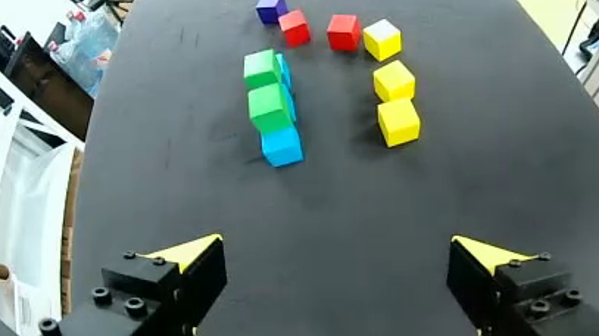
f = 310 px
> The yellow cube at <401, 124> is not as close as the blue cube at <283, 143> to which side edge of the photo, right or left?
left
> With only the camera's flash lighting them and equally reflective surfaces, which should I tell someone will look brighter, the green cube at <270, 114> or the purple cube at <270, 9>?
the green cube
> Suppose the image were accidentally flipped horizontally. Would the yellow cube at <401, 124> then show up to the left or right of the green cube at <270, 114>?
left
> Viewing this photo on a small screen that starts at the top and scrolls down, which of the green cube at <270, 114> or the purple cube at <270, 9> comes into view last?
the green cube
